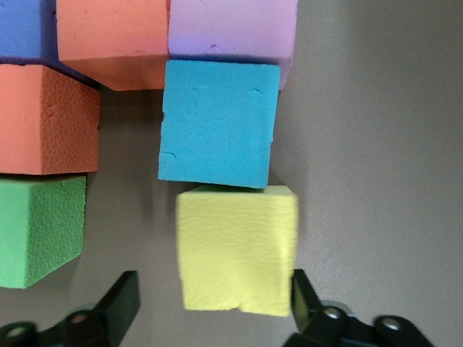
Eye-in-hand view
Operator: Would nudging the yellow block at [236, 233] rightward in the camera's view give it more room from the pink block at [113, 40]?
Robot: yes
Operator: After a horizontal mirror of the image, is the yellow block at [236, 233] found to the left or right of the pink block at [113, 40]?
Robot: left
